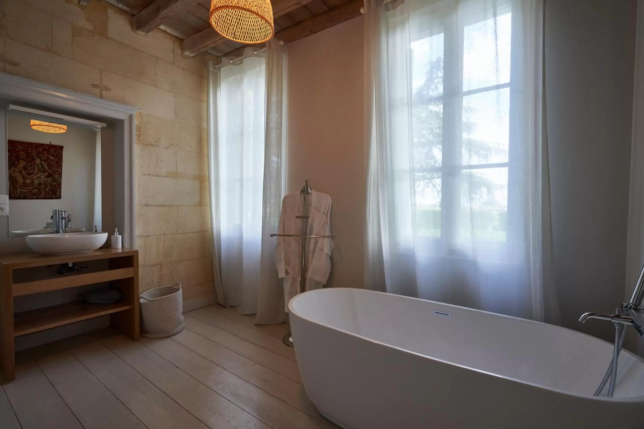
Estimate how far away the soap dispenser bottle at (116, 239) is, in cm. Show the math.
Endpoints: (116, 227), (116, 249)
True size ≈ 17.8 cm
Size in the image = 249 − 227 = 22 px
Focal length ≈ 310 px
Distance = focal length × true size ÷ size in the image = 310 × 17.8 ÷ 22 = 250.8 cm
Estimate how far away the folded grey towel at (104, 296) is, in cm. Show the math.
Endpoints: (83, 297), (121, 295)
True size ≈ 31.0 cm
Size in the image = √((121 − 83)² + (297 − 295)²) = 38 px
Distance = focal length × true size ÷ size in the image = 310 × 31.0 ÷ 38 = 252.9 cm
